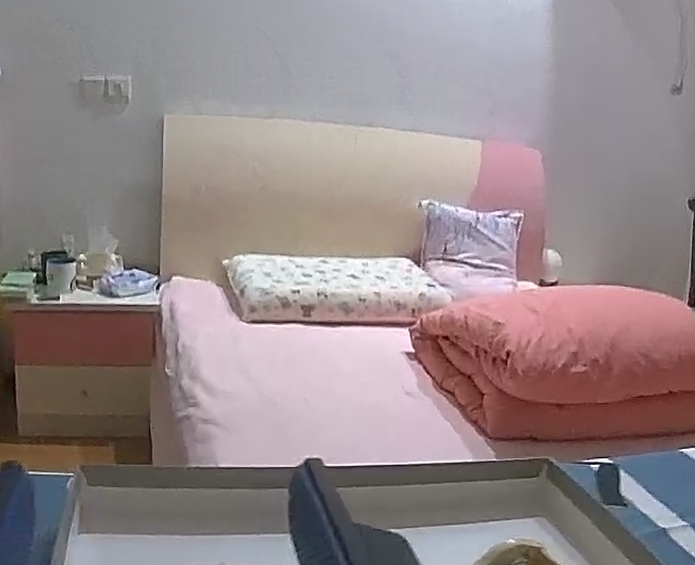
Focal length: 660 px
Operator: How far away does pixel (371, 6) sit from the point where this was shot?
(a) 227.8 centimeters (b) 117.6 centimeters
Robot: (a) 227.8 centimeters
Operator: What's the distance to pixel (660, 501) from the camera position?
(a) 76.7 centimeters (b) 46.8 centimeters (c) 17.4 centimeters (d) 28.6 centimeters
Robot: (b) 46.8 centimeters
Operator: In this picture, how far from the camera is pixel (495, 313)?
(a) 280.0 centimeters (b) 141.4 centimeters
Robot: (b) 141.4 centimeters
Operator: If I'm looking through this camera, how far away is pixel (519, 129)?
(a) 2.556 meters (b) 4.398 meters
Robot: (a) 2.556 meters
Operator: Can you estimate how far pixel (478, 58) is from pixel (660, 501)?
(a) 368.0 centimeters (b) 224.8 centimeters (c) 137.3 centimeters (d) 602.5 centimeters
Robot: (b) 224.8 centimeters
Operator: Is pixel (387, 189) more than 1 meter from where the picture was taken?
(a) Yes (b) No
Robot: (a) Yes
